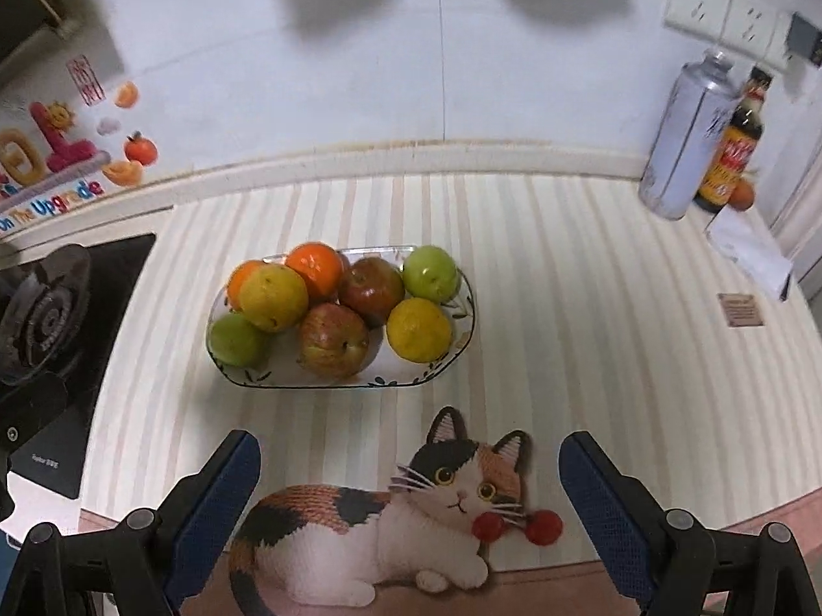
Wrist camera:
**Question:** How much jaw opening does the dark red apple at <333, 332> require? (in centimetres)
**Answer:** approximately 6 cm

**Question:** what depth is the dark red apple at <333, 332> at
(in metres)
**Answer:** approximately 0.33 m

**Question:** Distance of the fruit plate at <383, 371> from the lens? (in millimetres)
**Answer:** approximately 371 mm

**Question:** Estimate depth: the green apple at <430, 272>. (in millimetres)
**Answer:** approximately 361 mm

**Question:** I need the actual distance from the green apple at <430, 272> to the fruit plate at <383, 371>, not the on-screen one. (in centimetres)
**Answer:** approximately 10 cm

